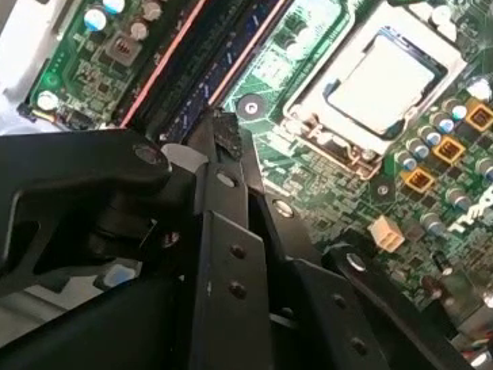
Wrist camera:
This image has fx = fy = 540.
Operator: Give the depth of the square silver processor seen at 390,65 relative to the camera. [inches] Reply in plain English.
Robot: The square silver processor seen at 390,65 sits 8.4 inches from the camera.
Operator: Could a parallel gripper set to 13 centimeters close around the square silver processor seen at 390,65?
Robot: yes
